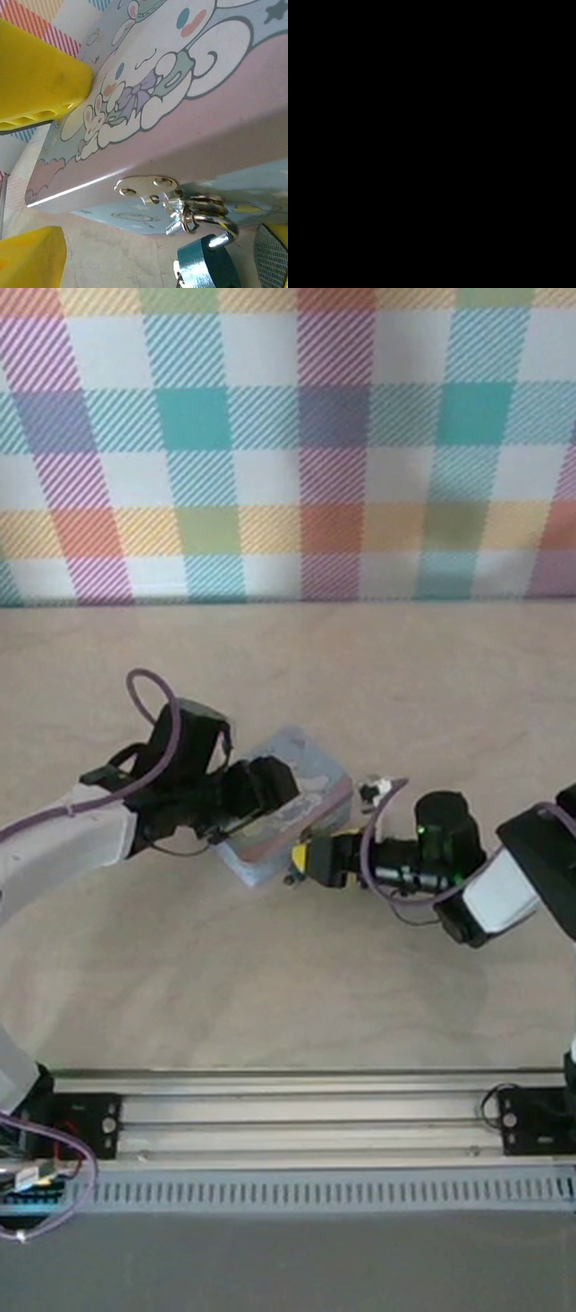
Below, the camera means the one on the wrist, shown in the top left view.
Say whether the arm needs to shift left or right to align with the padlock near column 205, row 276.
right

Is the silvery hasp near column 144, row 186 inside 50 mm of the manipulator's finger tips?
yep

